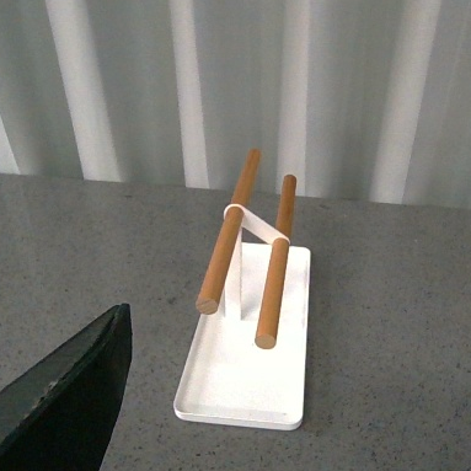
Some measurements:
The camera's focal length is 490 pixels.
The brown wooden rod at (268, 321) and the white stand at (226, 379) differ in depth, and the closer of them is the brown wooden rod.
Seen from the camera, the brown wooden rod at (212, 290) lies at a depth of 0.328 metres.
